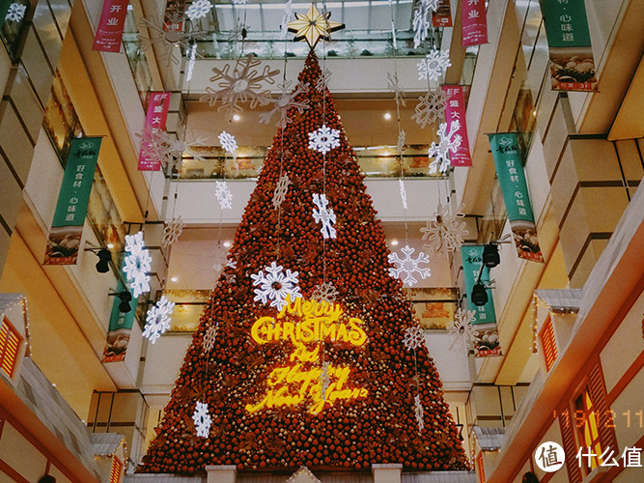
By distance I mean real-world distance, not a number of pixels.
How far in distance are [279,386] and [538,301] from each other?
4596mm

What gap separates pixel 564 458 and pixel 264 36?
1206 centimetres

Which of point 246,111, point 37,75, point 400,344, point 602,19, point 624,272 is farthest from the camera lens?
point 246,111

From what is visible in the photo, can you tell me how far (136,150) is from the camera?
11448 millimetres

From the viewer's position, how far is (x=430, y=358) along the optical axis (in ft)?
30.8

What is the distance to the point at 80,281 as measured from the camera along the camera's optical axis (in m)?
9.78

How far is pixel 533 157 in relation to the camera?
27.9 ft

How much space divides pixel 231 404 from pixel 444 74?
7.96m

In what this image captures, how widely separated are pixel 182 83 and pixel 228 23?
87.8 inches

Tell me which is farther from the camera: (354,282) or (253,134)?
(253,134)

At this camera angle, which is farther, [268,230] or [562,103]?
[268,230]

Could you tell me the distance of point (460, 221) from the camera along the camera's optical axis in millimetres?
12689

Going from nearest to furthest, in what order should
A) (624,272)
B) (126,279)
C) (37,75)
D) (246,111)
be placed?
(624,272)
(37,75)
(126,279)
(246,111)

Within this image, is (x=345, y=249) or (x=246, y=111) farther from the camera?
(x=246, y=111)

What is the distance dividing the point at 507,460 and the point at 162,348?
25.8ft

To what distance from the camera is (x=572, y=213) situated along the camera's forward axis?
254 inches

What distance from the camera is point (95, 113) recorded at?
10.6 meters

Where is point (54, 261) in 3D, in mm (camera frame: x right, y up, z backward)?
(-3383, -251, -8160)

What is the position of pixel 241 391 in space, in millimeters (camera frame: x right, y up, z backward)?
(-1109, -2080, -8872)

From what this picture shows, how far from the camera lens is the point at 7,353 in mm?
4897

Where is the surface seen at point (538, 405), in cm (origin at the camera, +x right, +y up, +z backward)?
(183, -139, -536)

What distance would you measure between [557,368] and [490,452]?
257cm

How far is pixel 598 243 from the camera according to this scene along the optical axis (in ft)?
19.7
